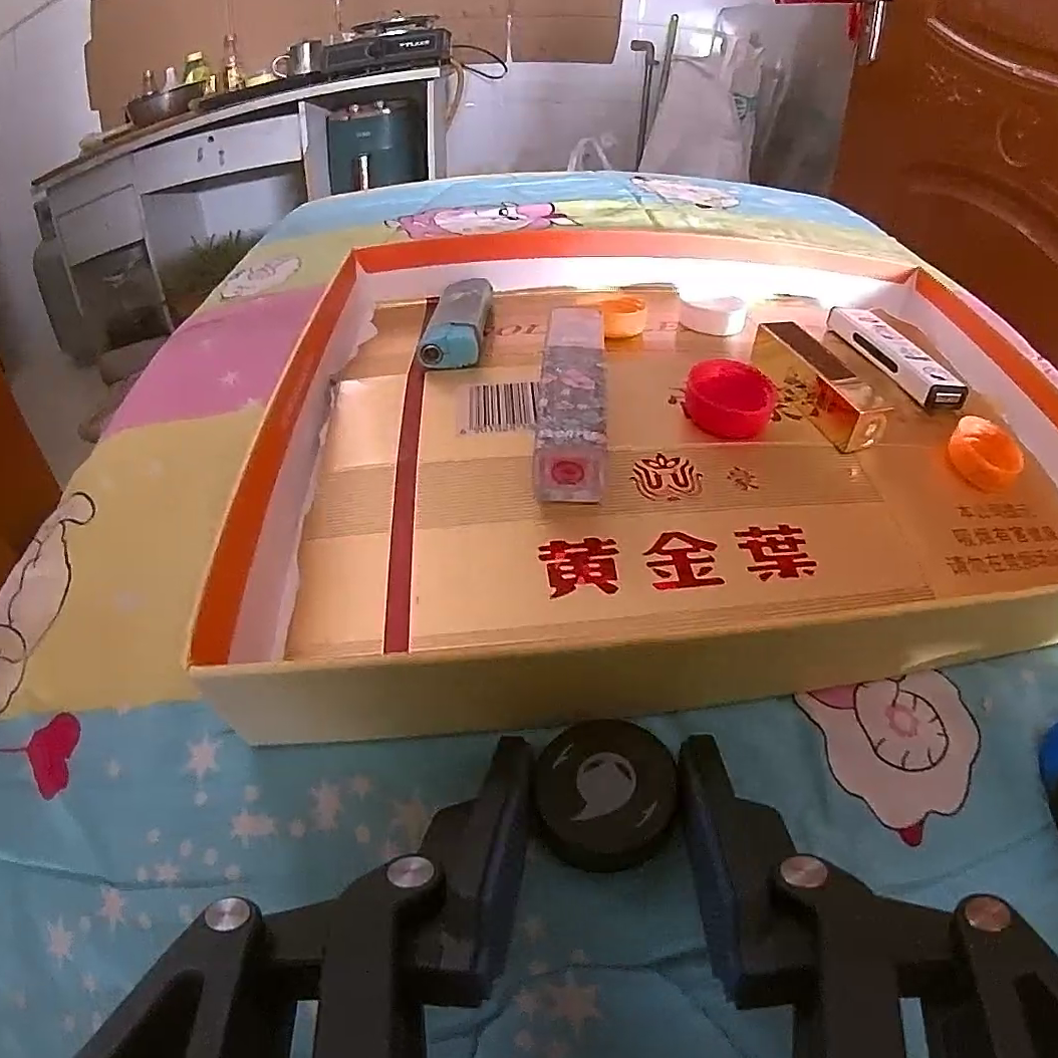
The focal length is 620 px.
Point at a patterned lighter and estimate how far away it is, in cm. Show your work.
Pixel: (573, 407)
Endpoints: (537, 405), (606, 405)
Size in pixels = 606 - 537 = 69 px
Real size ≈ 1.9 cm
Distance = focal length · real size / size in pixels = 620 · 1.9 / 69 = 17.1 cm
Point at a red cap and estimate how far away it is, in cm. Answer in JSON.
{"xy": [729, 399], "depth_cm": 19.9}
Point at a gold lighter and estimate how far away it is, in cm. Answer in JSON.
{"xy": [827, 386], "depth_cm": 19.2}
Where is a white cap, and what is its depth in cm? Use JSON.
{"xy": [712, 313], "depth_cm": 24.1}
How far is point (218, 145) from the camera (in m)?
0.974
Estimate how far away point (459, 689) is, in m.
0.113
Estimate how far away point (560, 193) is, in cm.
41.7
